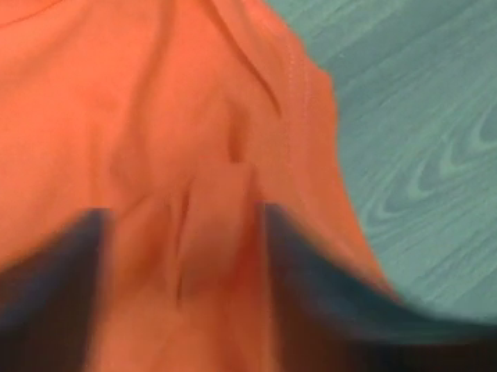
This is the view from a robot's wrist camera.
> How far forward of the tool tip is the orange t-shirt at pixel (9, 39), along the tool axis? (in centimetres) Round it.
11 cm
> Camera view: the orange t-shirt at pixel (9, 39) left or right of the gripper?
Left
